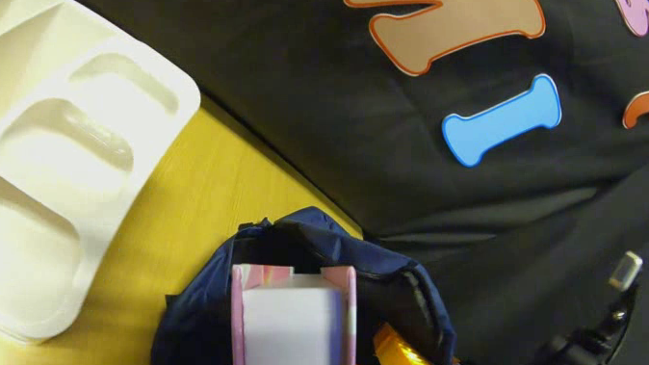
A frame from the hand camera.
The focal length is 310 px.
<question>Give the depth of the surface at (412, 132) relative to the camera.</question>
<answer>approx. 58.1 cm</answer>
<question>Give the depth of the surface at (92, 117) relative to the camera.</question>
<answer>approx. 16.8 cm</answer>
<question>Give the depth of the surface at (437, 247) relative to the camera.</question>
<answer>approx. 79.8 cm</answer>
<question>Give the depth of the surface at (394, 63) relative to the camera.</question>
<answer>approx. 45.9 cm</answer>
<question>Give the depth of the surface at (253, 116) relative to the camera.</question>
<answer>approx. 56.7 cm</answer>
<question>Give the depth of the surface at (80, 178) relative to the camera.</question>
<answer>approx. 15.1 cm</answer>
